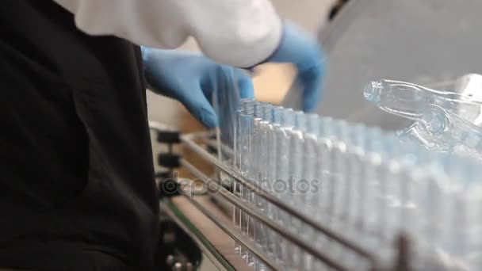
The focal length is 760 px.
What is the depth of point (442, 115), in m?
0.944
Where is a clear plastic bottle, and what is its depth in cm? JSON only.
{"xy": [254, 171], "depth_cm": 83.0}
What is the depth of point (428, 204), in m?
0.622
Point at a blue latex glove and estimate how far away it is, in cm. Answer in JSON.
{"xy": [193, 80], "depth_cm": 96.2}
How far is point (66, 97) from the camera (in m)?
0.861
